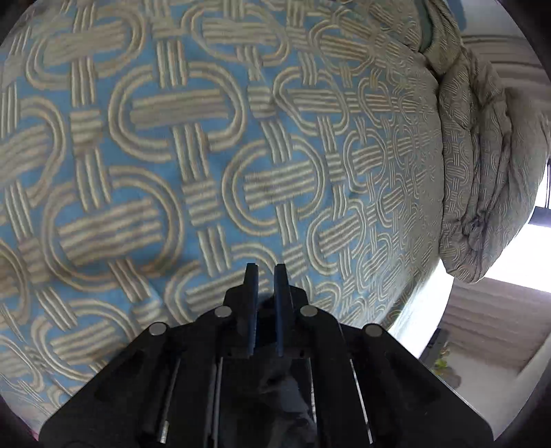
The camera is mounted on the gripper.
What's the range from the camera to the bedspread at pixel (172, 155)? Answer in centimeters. 11.0 centimeters.
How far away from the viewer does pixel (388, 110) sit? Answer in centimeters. 22.1 centimeters.
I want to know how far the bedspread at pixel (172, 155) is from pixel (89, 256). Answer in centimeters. 7.9 centimeters.
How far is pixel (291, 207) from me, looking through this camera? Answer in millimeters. 161 millimeters.
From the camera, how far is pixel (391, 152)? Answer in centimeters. 23.3 centimeters.
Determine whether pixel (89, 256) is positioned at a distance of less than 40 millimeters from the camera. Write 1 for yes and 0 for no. 0
